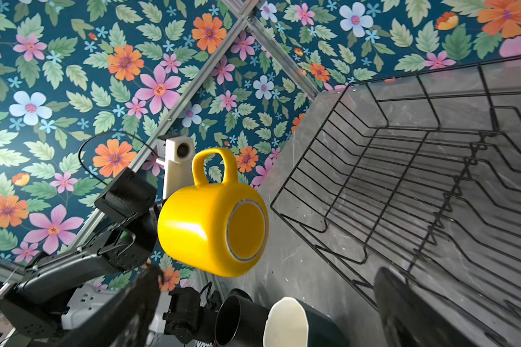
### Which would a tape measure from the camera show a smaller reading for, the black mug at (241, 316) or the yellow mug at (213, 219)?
the yellow mug

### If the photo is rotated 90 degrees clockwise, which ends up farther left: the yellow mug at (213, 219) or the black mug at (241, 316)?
the black mug

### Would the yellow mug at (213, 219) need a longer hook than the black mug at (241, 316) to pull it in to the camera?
no

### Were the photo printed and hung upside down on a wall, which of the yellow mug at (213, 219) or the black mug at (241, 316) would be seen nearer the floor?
the yellow mug

